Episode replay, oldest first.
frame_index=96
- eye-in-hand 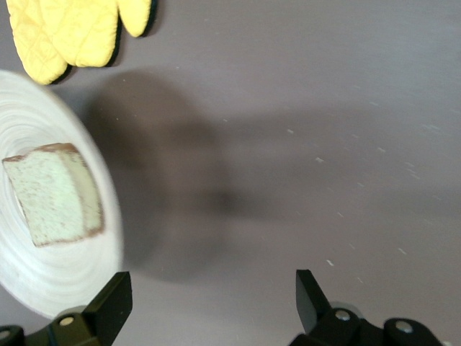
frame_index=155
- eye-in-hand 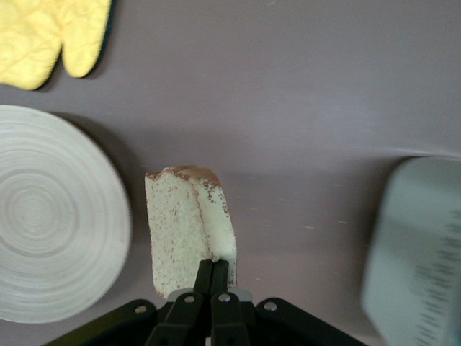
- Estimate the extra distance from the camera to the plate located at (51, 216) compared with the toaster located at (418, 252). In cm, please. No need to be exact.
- 11 centimeters
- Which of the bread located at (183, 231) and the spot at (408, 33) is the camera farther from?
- the spot at (408, 33)
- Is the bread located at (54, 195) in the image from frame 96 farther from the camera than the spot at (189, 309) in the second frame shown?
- yes
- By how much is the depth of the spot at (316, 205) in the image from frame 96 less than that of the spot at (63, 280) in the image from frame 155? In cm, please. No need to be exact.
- 10 centimeters
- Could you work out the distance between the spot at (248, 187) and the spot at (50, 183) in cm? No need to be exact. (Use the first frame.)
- 22 centimeters
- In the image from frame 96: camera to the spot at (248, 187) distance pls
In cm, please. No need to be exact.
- 33 centimeters
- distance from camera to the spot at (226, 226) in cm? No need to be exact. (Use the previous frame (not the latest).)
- 36 centimeters
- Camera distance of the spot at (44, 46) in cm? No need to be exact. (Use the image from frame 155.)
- 36 centimeters
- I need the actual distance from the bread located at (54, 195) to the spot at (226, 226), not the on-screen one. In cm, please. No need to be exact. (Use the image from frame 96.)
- 20 centimeters
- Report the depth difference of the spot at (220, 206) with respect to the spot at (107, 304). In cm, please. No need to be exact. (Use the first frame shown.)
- 23 centimeters
